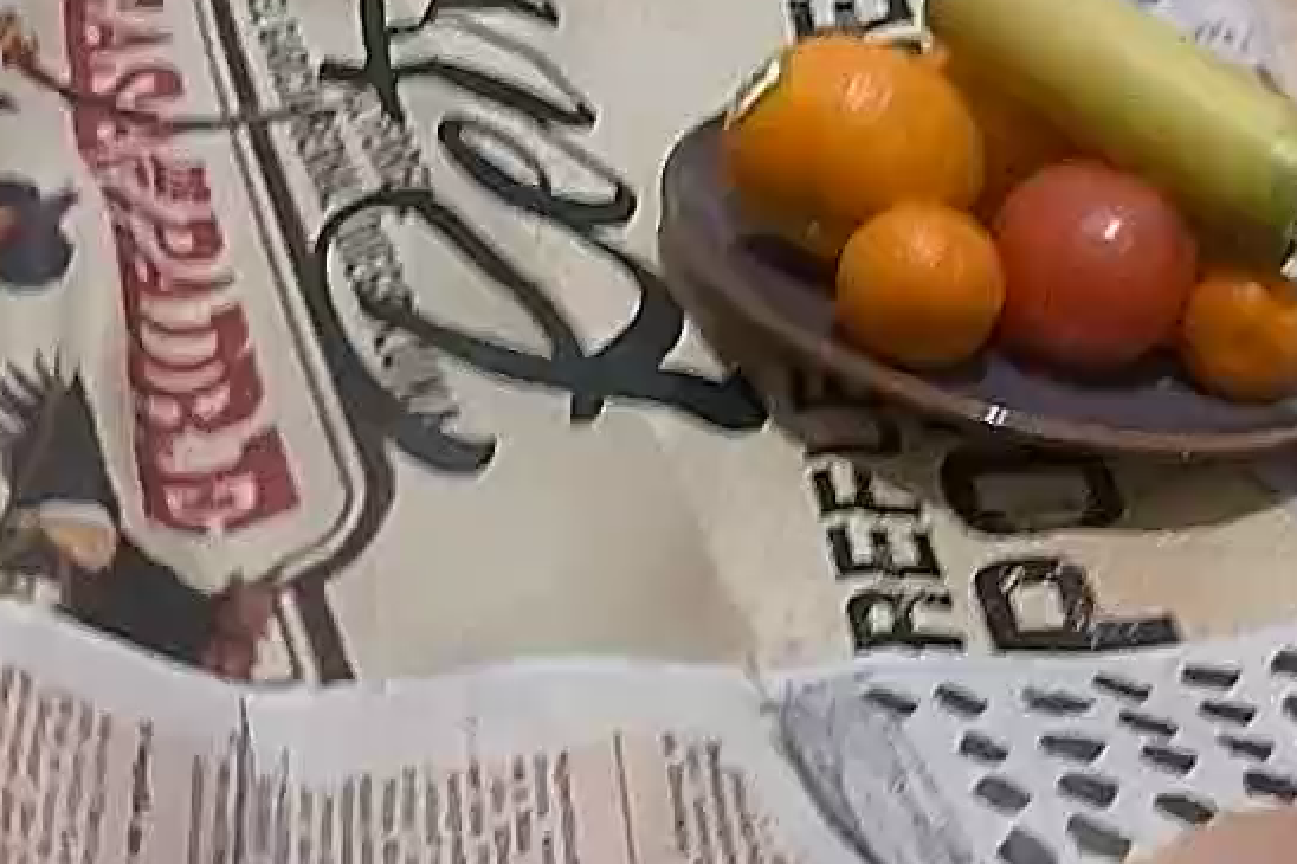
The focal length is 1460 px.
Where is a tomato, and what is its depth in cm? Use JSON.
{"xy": [1101, 263], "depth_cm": 31.6}
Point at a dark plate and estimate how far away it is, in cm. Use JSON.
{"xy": [746, 285], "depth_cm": 31.4}
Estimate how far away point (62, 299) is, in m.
0.306
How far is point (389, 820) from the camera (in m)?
0.245
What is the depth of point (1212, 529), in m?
0.314
